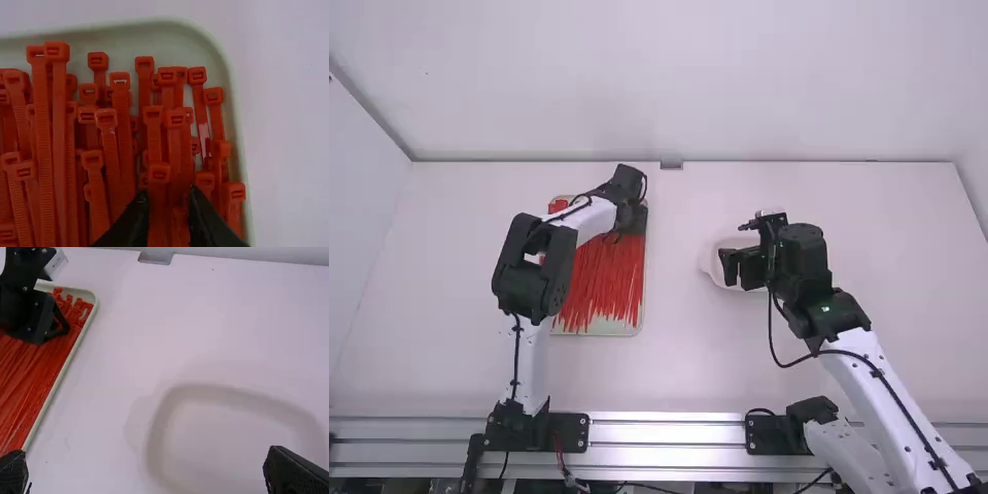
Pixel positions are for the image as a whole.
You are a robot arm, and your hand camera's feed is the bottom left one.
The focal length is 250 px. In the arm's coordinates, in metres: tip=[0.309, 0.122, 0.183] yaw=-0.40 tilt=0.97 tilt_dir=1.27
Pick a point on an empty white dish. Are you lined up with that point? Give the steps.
Empty white dish: at (240, 399)
Spot straight below the gripper: (174, 491)
Offset right in the image ≈ 0.087 m
Offset up in the image ≈ 0.101 m
Image right, in the arm's axes = (cos(yaw), sin(yaw)) = (cos(-0.40), sin(-0.40)) = (0.921, -0.389)
Image up, in the arm's axes = (-sin(yaw), cos(yaw)) = (0.389, 0.921)
Move = offset right × image right + offset up × image up = 0.087 × (0.921, -0.389) + 0.101 × (0.389, 0.921) = (0.119, 0.059) m
Goal = tip + move = (0.309, 0.122) + (0.119, 0.059) = (0.428, 0.181) m
Distance to move = √(0.119² + 0.059²) = 0.133 m
Lined up (within 0.02 m)? 0.133 ≥ 0.02, so no
